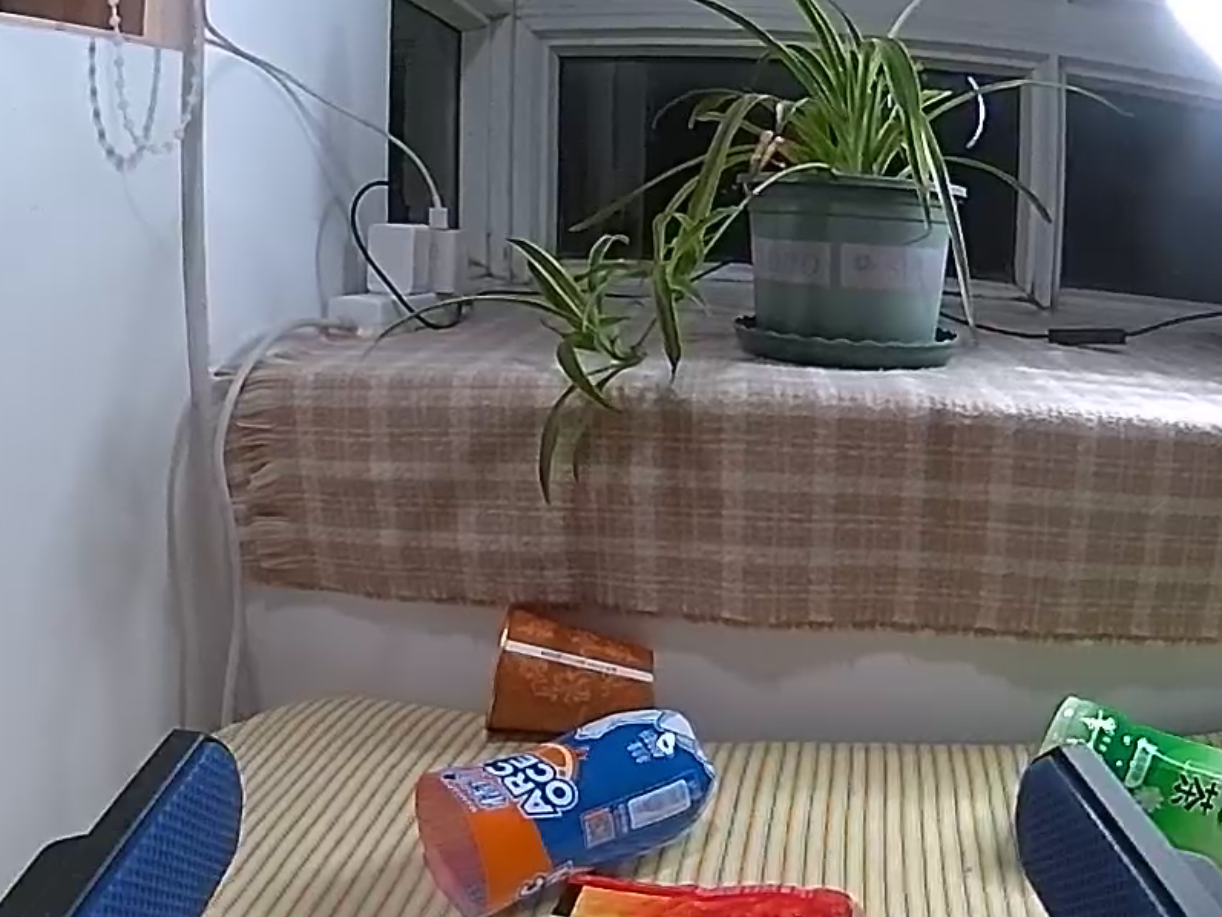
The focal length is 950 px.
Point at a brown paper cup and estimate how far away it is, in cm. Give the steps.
Pixel: (558, 675)
Edge pixels: (495, 667), (653, 691)
Size in pixels = sqrt((653 - 495)**2 + (691 - 667)**2) = 160 px
Actual size ~ 8.5 cm
Distance = focal length * actual size / size in pixels = 950 * 8.5 / 160 = 50.5 cm
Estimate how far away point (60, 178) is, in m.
0.384
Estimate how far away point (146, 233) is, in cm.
46.2
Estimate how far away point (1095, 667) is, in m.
0.496
